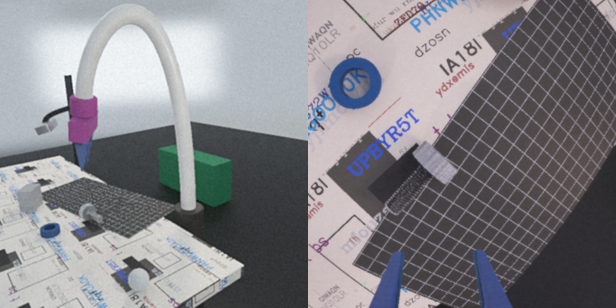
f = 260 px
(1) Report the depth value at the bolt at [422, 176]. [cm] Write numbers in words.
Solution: Twenty-six centimetres
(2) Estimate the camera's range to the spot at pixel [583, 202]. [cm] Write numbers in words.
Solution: One hundred forty-seven centimetres
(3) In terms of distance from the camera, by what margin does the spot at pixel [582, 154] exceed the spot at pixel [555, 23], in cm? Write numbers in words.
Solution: Five centimetres
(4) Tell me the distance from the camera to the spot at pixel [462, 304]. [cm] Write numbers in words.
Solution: Thirty-five centimetres
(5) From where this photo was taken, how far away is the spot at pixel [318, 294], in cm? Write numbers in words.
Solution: Twenty-nine centimetres
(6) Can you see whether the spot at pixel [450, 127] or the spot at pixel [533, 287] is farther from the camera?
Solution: The spot at pixel [533, 287]
